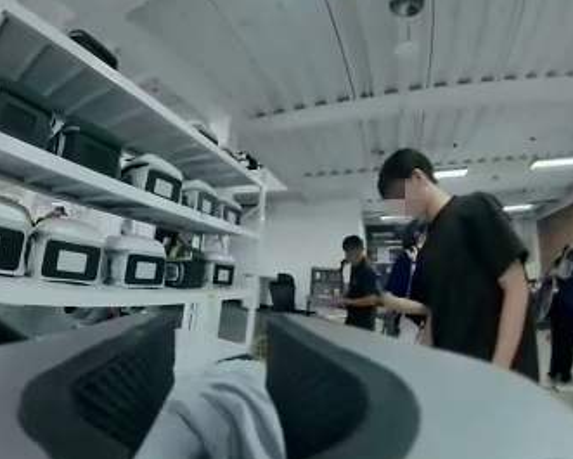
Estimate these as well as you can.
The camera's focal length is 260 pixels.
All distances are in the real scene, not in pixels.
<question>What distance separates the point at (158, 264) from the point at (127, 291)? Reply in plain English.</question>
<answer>Straight-line distance, the point at (158, 264) to the point at (127, 291): 0.28 m.</answer>
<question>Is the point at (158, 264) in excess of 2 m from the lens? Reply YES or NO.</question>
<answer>NO.</answer>
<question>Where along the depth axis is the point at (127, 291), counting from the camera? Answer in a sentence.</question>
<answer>The point at (127, 291) lies at roughly 0.96 m from the camera.</answer>
